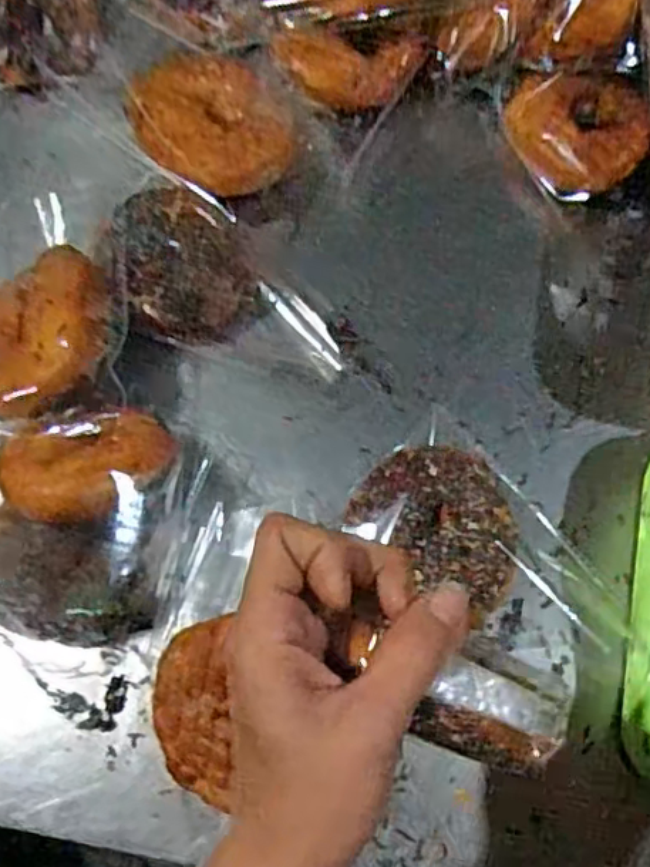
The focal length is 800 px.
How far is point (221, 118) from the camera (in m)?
0.502
